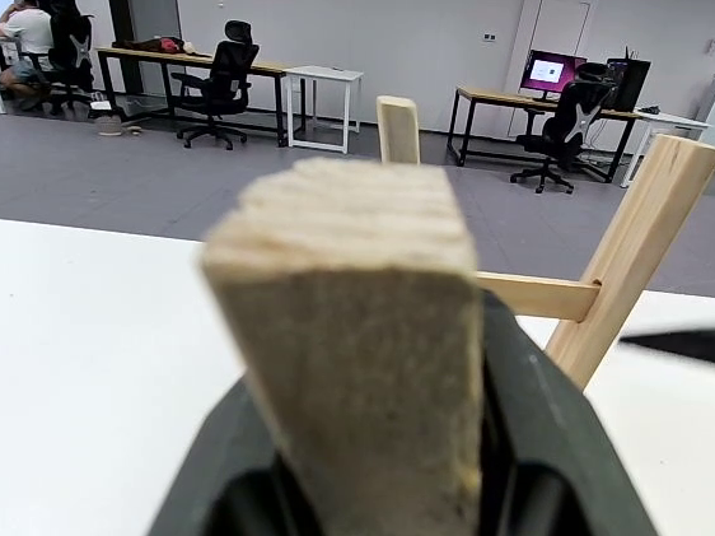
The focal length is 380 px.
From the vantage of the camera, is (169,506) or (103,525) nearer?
(169,506)

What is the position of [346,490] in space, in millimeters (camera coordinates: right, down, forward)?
(-2, 35, 60)

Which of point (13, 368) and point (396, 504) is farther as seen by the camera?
point (13, 368)

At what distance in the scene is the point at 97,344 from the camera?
0.35 meters

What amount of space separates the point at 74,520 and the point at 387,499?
268mm

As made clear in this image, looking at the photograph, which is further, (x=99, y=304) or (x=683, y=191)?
(x=99, y=304)

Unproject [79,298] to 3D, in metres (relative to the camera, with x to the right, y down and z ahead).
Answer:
(-0.283, 0.032, 0.408)

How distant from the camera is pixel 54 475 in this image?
25.3 cm

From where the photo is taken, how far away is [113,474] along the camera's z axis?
0.26m

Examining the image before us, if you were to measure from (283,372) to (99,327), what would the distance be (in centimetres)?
39.8

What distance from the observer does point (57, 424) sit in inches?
11.17

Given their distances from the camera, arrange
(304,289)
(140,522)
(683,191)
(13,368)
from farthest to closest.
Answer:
(13,368)
(140,522)
(683,191)
(304,289)

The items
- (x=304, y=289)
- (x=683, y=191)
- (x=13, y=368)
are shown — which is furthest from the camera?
(x=13, y=368)

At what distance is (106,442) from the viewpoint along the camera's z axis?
0.28 meters

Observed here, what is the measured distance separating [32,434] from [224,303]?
328mm

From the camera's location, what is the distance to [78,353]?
1.130 feet

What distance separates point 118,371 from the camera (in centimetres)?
33.1

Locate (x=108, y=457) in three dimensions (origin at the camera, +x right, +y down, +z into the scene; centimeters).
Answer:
(-16.8, 12.9, 26.5)

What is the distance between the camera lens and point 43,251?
18.68 inches

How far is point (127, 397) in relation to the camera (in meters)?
0.31

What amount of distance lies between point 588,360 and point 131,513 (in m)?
0.29

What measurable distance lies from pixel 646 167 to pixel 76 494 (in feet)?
1.26

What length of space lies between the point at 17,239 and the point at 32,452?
0.34 meters
